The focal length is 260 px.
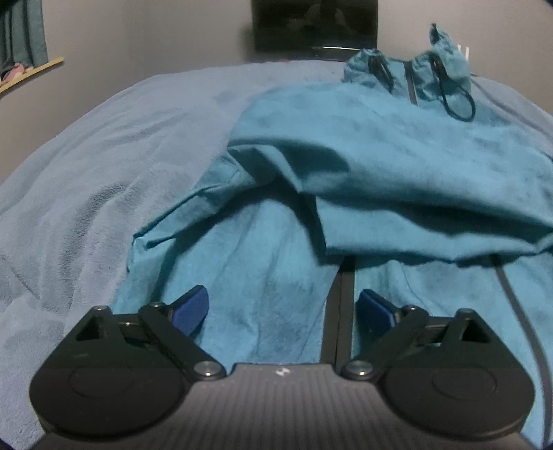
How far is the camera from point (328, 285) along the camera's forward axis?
0.16 m

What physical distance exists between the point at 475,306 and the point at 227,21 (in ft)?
6.40

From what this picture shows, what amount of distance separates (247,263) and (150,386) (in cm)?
10.8

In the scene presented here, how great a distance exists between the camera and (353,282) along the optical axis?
0.536 feet

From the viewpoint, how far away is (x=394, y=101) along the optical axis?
0.994ft

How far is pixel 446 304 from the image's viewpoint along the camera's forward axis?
0.14m

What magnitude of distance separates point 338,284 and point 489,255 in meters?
0.17

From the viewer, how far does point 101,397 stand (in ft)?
0.12

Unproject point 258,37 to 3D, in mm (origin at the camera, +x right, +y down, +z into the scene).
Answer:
(-139, -1210, 1293)

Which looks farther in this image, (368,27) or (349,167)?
(368,27)

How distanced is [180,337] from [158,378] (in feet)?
0.08

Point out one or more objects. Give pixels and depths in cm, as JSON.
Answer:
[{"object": "light blue blanket", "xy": [104, 156], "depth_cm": 30.2}, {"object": "teal hooded jacket", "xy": [380, 156], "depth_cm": 16.9}, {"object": "dark zipper", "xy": [340, 312], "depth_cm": 14.9}]

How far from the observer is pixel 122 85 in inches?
61.17

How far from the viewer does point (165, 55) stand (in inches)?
59.35

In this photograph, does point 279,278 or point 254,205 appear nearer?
point 279,278

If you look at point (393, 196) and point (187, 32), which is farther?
point (187, 32)

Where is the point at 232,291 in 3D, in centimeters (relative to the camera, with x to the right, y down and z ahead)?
(-2.7, 3.5, 13.9)

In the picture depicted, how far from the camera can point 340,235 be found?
167 millimetres
